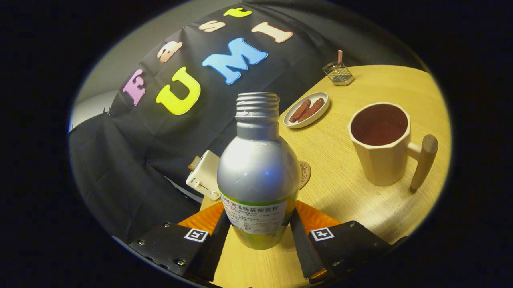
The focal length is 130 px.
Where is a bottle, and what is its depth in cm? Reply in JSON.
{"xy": [259, 170], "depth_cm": 7.5}
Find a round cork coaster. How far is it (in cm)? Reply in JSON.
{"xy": [305, 167], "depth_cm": 27.7}
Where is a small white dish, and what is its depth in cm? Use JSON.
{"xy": [318, 95], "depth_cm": 44.6}
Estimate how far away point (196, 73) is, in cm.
58.7
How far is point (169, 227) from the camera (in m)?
0.062
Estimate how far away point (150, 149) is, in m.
0.684
